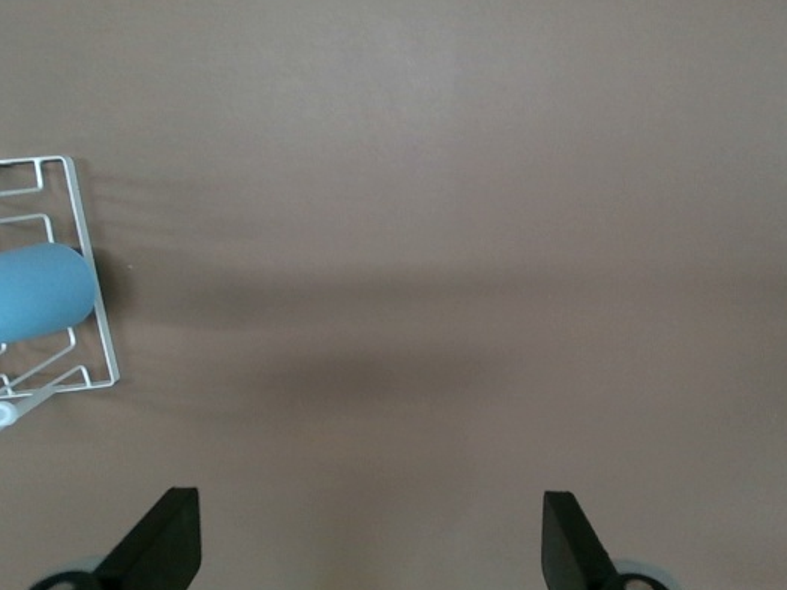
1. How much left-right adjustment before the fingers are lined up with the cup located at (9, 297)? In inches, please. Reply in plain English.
The off-center distance of the cup located at (9, 297) from the gripper centerline is 11.2 inches left.
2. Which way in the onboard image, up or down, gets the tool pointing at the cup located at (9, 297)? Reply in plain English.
To be aimed dead at the cup located at (9, 297), I should move in my camera view up.
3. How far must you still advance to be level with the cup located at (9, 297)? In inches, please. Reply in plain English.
Measured along the approach axis, the fingertips are short of the cup located at (9, 297) by 10.3 inches.
